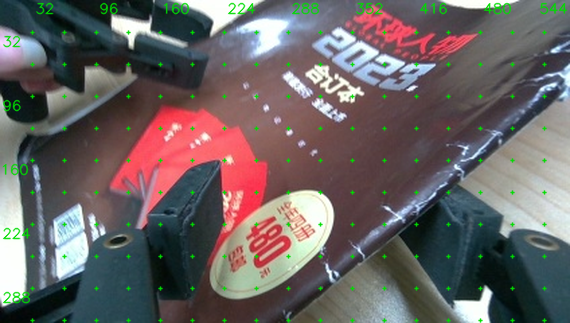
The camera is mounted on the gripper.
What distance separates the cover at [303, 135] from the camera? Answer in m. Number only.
0.129
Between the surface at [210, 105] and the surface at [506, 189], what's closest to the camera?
surface at [506, 189]
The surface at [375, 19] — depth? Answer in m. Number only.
0.168
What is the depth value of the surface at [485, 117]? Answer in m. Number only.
0.076
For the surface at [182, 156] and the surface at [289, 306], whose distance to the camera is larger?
surface at [182, 156]
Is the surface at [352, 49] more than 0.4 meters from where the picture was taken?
no
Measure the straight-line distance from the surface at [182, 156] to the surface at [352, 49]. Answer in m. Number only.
0.112
